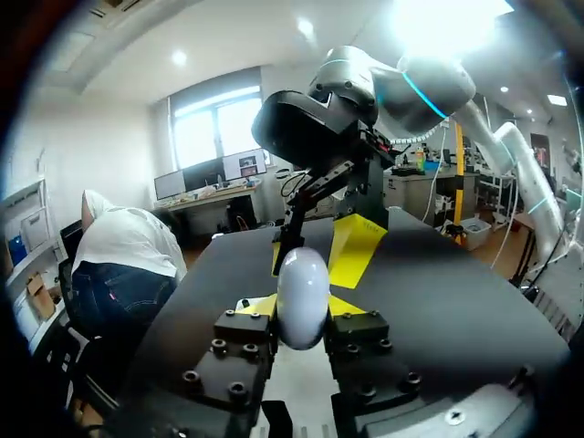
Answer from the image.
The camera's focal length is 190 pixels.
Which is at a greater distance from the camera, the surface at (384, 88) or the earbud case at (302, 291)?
The surface at (384, 88).
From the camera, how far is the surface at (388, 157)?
0.119 meters.
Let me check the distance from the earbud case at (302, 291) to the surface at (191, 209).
3.238 meters.
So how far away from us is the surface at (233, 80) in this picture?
2.248 meters.
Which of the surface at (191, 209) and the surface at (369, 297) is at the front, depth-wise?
The surface at (369, 297).
